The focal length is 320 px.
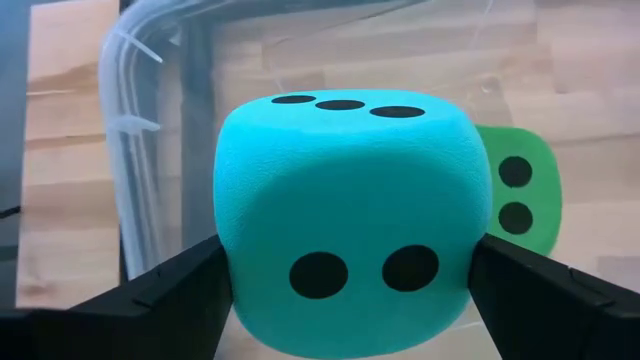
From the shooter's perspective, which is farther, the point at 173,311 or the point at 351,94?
the point at 351,94

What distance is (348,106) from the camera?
101 mm

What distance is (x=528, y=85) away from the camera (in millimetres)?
258

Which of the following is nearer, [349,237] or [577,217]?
[349,237]

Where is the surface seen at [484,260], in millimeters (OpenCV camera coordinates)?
(45, 22, 90)

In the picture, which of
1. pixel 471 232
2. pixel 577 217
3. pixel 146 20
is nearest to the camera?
pixel 471 232

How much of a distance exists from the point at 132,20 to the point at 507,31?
27.1cm

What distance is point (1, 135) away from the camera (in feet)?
1.065

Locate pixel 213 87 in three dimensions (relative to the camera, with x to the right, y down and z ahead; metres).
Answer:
(-0.099, -0.086, 0.291)

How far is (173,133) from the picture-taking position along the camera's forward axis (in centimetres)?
29.0

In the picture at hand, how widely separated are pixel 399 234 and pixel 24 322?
7.2 centimetres

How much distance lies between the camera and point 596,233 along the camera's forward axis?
242 mm

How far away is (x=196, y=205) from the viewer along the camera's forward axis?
0.921 feet

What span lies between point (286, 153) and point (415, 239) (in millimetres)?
40

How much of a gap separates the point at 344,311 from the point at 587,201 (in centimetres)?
25.1

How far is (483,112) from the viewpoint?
0.261 meters

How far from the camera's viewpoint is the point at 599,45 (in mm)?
255
